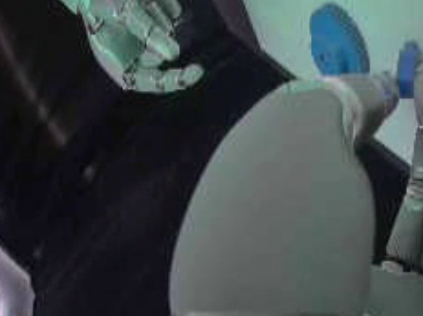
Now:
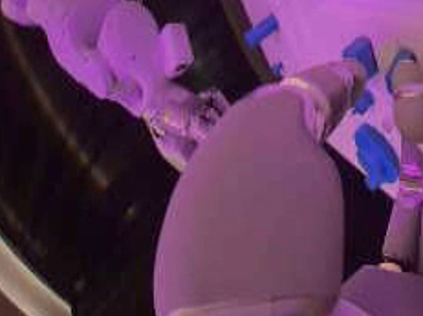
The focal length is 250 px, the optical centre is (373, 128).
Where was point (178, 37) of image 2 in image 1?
out of view
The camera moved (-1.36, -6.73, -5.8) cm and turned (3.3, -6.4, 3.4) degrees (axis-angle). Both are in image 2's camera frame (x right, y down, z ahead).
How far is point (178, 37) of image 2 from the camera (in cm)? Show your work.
In image 1: out of view, so can't triangulate
Depth ≈ 24.7 cm
